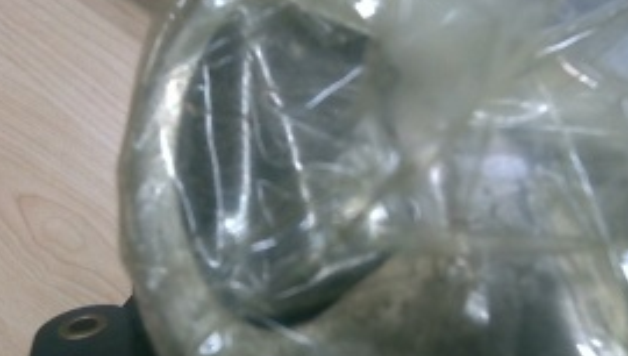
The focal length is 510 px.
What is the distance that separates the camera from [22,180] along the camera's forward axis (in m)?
0.26

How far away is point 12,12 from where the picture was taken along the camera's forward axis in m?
0.30

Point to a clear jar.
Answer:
(477, 198)

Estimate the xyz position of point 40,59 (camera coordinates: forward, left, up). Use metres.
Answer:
(0.288, 0.146, 0.064)

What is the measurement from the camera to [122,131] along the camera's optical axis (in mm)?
267

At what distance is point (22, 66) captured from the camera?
0.29 meters

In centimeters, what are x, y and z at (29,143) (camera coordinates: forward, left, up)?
(26.5, 14.0, 1.7)

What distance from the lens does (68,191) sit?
0.828 feet

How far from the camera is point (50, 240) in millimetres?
242

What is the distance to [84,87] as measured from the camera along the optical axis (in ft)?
0.92

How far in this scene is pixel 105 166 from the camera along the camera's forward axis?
25.8cm
